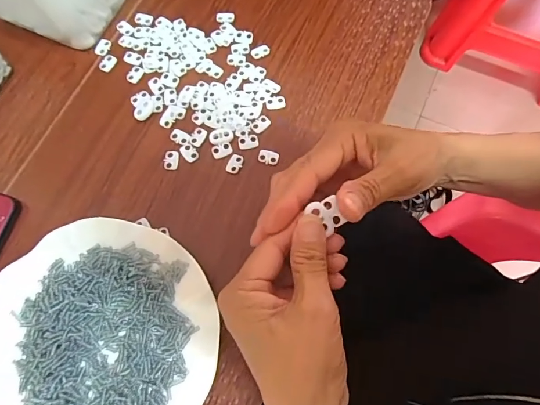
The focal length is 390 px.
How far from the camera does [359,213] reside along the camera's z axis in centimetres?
22.3

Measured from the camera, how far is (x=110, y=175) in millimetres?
367

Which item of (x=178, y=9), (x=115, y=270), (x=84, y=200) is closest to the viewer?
(x=115, y=270)

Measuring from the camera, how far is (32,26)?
1.306 feet

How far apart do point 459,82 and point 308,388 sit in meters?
1.004

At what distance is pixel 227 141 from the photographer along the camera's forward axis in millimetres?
369

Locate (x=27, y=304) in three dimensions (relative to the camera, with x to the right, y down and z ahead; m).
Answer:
(-0.195, 0.082, 0.313)

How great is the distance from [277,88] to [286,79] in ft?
0.052

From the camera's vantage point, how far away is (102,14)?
40.4 cm

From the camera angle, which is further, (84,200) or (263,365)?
(84,200)

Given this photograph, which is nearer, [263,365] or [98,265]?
[263,365]

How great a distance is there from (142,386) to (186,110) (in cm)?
24.5

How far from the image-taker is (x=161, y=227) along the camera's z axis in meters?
0.348

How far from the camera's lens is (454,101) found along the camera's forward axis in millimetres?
1006

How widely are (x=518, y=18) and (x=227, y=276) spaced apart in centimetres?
136.2

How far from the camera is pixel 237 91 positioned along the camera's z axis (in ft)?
1.252

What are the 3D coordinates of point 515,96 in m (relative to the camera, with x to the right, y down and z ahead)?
(0.648, -0.279, 1.027)

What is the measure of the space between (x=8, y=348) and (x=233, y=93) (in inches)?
11.36

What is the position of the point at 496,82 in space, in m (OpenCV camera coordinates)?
(0.585, -0.311, 1.005)

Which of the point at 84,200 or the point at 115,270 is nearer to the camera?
the point at 115,270

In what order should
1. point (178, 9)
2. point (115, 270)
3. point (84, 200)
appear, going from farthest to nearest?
point (178, 9), point (84, 200), point (115, 270)

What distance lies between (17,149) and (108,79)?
111 millimetres

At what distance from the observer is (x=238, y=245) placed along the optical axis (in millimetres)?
337
